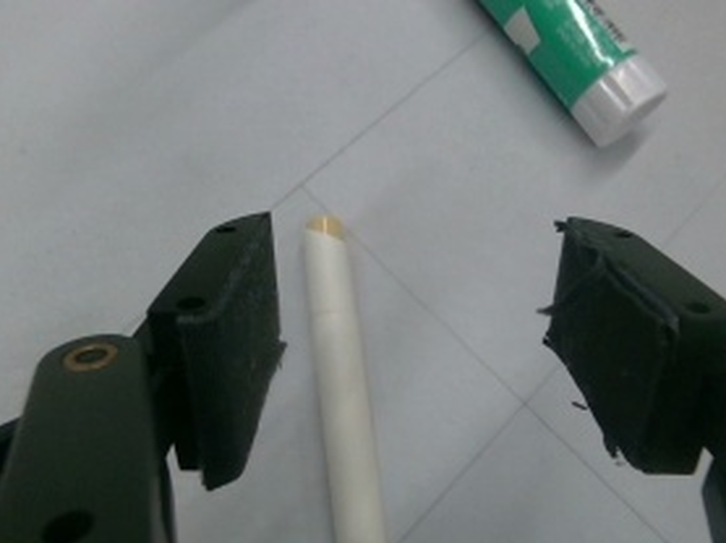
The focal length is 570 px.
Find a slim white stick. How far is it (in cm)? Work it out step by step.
Position in the image: (348, 403)
Edges: (322, 425), (371, 419)
Size in the image = sqrt((371 - 322)**2 + (425 - 419)**2) = 49 px
Real size ~ 1.3 cm
Distance = focal length * real size / size in the image = 570 * 1.3 / 49 = 15.1 cm
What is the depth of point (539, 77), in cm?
19.0
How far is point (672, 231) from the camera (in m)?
0.179
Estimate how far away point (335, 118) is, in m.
0.178
